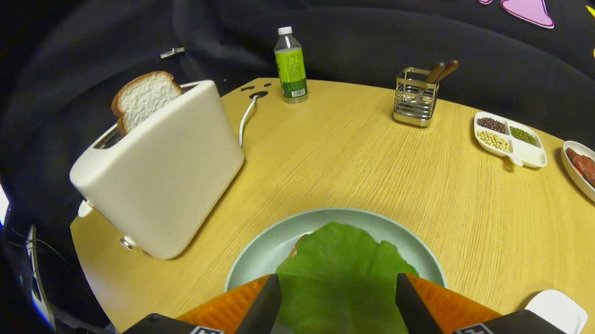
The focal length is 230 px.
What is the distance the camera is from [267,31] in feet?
2.093

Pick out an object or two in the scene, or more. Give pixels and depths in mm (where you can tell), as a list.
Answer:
- white tray [558, 312]
- pale green plate [428, 254]: 176 mm
- wire utensil holder [415, 97]
- cream toaster [163, 172]: 216 mm
- green-labelled bottle [291, 64]: 476 mm
- broad green leaf [339, 279]

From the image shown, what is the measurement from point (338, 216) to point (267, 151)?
0.686ft

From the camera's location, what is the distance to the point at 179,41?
74.0cm

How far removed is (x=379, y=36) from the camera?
0.492 metres

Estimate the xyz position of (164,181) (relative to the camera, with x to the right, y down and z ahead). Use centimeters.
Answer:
(-14.1, 1.3, 21.8)

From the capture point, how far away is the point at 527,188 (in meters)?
0.229

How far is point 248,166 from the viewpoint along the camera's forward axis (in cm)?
37.1

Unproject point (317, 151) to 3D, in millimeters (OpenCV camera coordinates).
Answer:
(31, -29, 375)

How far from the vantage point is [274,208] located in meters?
0.293

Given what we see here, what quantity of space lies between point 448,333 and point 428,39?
625 millimetres

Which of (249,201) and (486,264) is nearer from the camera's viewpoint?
(486,264)

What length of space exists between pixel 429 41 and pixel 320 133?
1.281ft

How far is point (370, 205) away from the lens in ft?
0.896

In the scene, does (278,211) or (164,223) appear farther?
(278,211)

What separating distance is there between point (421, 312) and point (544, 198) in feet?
1.109

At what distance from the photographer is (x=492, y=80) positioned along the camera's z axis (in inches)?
15.45

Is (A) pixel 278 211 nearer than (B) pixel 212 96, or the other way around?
(B) pixel 212 96
